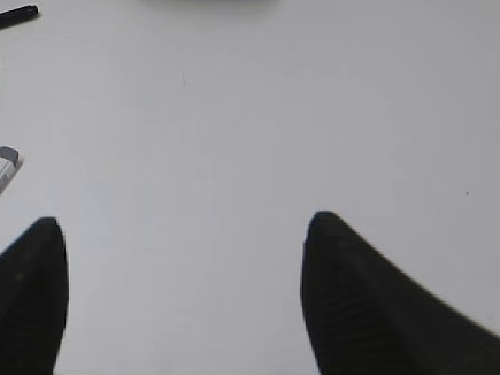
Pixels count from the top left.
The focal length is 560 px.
1. Is the black pen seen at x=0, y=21 sitting left or right of the fingertips? Answer in a sentence.
The answer is left.
